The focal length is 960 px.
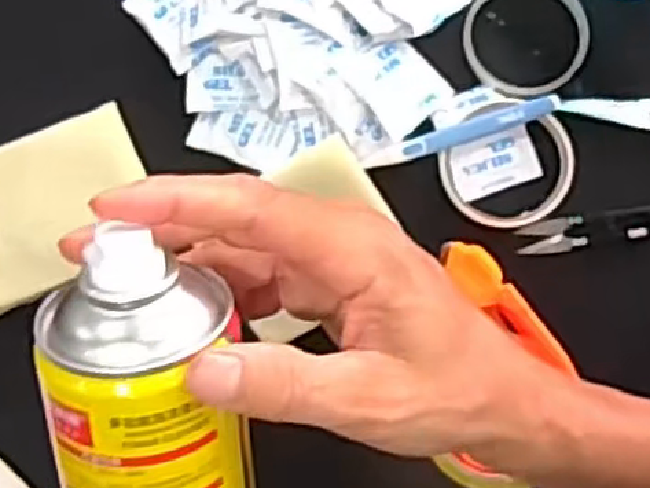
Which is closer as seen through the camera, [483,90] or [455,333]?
[455,333]

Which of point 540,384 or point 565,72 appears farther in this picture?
point 565,72

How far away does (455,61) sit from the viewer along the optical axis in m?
0.665

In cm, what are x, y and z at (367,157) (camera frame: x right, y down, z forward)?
(2.8, -5.8, 63.8)

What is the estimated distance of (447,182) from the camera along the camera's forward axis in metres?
0.653

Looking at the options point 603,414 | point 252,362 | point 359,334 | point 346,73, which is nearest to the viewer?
point 252,362

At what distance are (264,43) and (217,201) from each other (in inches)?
14.30

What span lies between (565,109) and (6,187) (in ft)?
1.247

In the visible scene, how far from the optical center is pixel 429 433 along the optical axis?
0.327 metres

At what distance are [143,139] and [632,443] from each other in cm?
40.3

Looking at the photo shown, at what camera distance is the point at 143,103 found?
0.659m

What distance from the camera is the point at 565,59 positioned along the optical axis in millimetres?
660

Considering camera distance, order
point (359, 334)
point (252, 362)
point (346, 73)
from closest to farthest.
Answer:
1. point (252, 362)
2. point (359, 334)
3. point (346, 73)

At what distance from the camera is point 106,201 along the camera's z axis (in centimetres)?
29.7

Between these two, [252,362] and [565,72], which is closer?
[252,362]

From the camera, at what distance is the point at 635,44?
0.665 meters

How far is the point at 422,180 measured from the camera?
0.654 m

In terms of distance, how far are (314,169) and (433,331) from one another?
31.2cm

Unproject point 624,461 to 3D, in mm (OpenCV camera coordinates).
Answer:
(109, 78, 359)

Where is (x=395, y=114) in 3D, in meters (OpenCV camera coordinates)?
(0.048, -0.088, 0.652)

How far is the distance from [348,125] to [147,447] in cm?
38.1

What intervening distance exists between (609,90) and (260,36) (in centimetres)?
24.4

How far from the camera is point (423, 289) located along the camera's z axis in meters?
0.323
